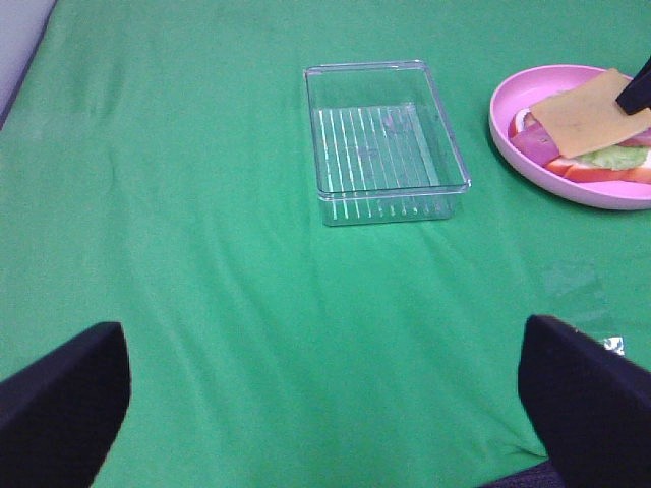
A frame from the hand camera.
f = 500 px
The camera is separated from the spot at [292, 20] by 0.70 m.
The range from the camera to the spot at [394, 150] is 0.53 m.
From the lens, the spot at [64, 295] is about 0.41 m away.
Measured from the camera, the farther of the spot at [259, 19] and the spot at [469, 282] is the spot at [259, 19].
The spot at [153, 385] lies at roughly 0.37 m from the camera.
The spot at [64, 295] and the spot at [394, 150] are 0.34 m apart.
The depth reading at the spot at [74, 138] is 0.54 m.
